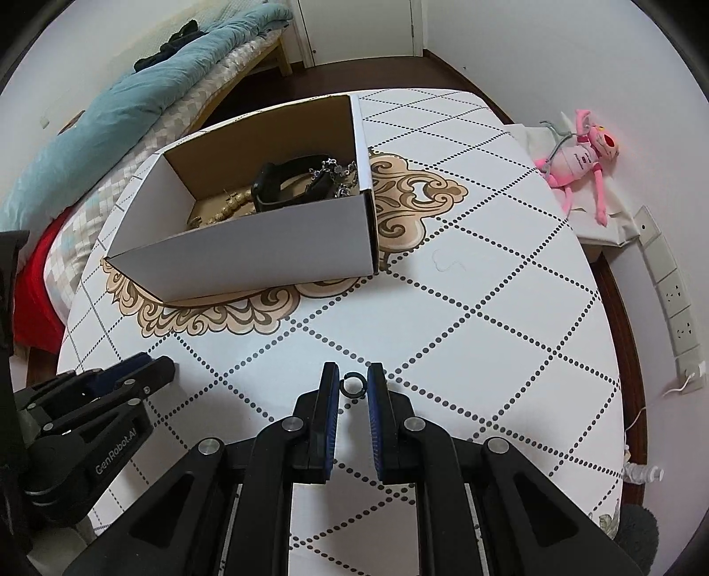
the round table at (487, 288) depth estimate:
158 millimetres
the spot at (478, 304) to the round table at (487, 288) straight line:
13 millimetres
depth of the spot at (247, 105):
1291 millimetres
